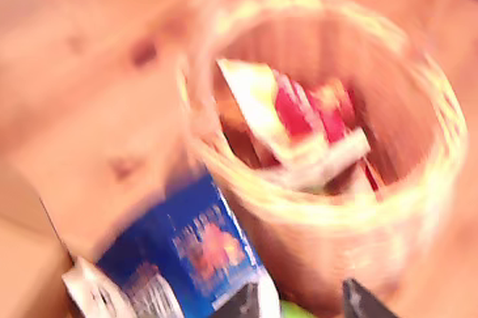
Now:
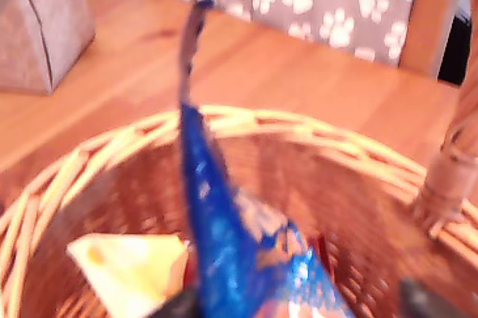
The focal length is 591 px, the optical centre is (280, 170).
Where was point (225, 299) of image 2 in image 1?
moved
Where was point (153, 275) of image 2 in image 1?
[257, 81]
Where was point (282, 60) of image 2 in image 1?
out of view
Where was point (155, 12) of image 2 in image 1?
out of view
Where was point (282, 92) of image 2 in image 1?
out of view
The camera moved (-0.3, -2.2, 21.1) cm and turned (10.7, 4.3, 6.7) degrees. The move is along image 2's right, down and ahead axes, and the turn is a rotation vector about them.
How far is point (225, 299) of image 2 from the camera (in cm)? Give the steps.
Same point in image 1: it moved, so can't triangulate
Estimated depth ≈ 10.6 cm
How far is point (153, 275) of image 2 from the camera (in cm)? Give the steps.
Same point in image 1: (257, 81)
Lens distortion: small
Corrected for the turn = (257, 81) rotated by (-10.7, -4.3, -6.7) degrees = (209, 198)
Parallax in y = 198 - 275 = -77 px
Pixels from centre = 198 - 170 = 28 px
Depth = (focal length × move down - pixels from centre × move ahead) / parallax = (591 × (-2.2) - 28 × 21.1) / (-77) = (-1300.2 - 590.8) / (-77) = -1891 / (-77) = 24.6 cm
